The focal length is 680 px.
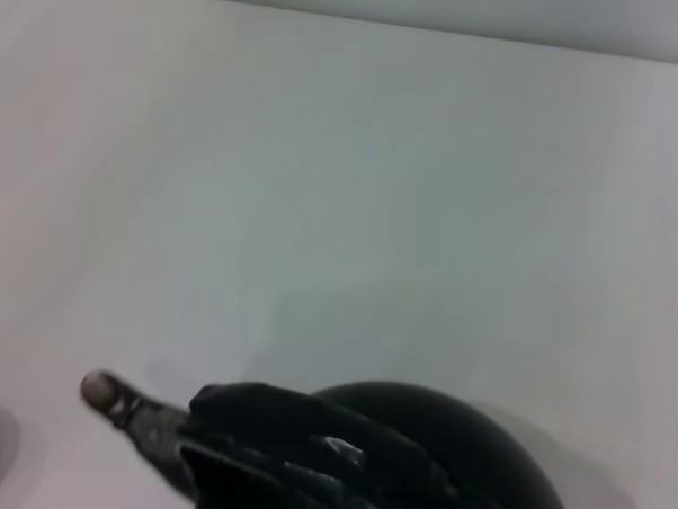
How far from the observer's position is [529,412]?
289 mm

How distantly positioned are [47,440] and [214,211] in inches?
5.84

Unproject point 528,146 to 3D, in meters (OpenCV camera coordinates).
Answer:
(0.103, -0.058, 0.368)

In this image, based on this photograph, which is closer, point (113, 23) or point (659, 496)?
point (659, 496)

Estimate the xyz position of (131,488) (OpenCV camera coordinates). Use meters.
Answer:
(-0.095, 0.107, 0.316)

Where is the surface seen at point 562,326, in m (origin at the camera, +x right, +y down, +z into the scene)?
(0.101, 0.032, 0.306)

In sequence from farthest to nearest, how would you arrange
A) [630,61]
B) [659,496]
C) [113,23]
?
1. [113,23]
2. [630,61]
3. [659,496]

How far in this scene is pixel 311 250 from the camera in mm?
365

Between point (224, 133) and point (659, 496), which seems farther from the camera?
point (224, 133)

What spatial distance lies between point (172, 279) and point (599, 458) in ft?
0.762

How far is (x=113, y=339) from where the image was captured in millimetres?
367

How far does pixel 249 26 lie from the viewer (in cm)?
49.0

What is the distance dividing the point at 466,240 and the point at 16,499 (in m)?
0.250

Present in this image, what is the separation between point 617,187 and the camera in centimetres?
34.0

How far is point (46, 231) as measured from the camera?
42.6 centimetres

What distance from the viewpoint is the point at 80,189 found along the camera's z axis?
439 mm

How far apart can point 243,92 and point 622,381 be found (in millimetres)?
292

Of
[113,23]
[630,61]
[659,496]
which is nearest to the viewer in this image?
[659,496]

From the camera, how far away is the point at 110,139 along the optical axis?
459 mm

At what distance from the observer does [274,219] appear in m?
0.385

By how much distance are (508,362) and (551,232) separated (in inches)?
2.86

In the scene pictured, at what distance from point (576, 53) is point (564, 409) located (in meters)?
0.219

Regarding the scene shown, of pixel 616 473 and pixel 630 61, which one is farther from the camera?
pixel 630 61
